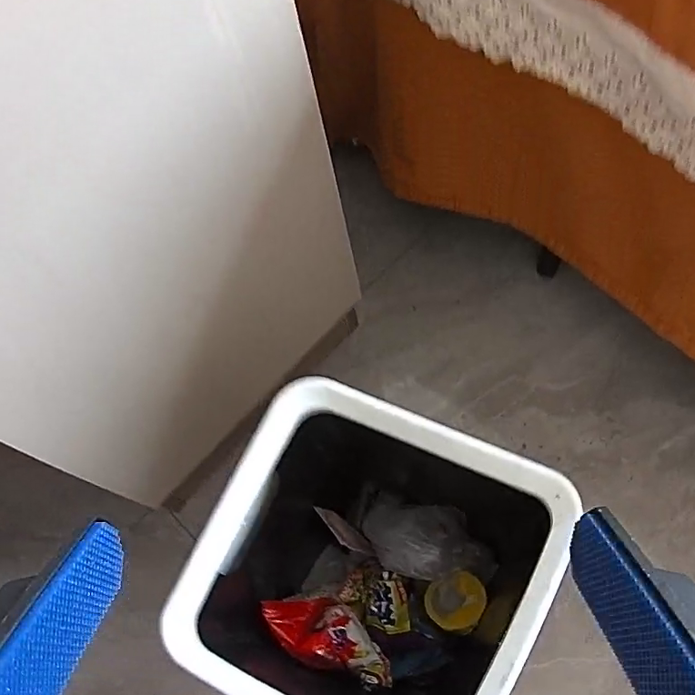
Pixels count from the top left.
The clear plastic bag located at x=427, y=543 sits 461 millimeters from the camera.
